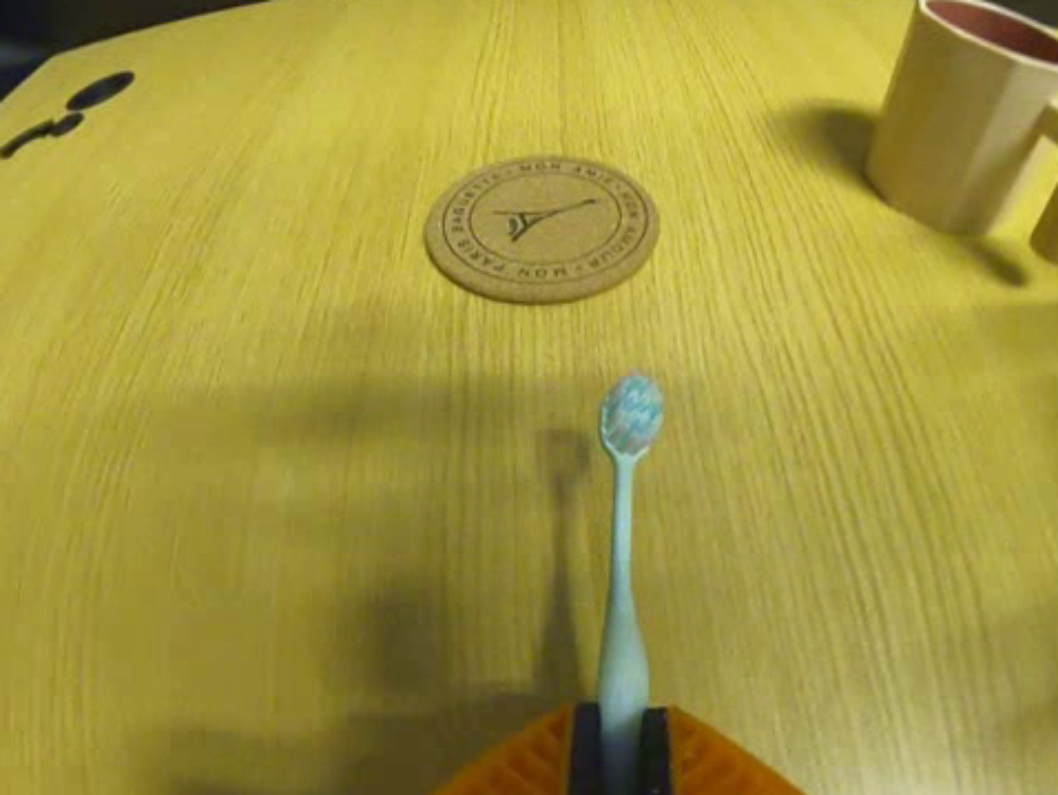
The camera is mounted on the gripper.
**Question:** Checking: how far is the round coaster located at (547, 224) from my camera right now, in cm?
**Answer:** roughly 26 cm

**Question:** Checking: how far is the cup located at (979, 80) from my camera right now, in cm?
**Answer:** roughly 21 cm

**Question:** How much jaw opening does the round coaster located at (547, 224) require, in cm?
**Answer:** roughly 9 cm

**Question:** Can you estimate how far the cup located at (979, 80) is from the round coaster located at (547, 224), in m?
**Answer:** roughly 0.18 m

